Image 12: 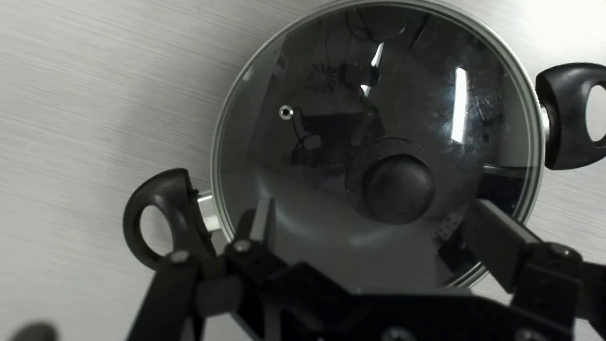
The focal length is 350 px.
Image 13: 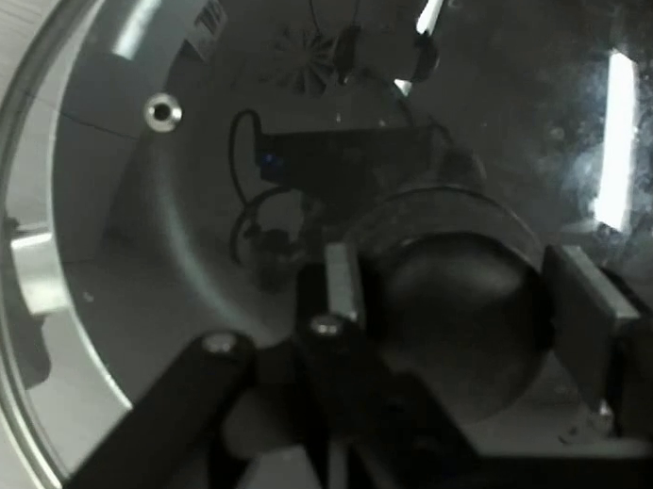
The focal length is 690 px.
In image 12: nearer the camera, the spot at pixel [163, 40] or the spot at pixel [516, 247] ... the spot at pixel [516, 247]
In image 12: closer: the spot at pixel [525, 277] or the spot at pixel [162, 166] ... the spot at pixel [525, 277]
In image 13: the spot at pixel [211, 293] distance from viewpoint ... 22.2 cm
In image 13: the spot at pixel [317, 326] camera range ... 12.6 cm
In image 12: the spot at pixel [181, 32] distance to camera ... 33.9 cm
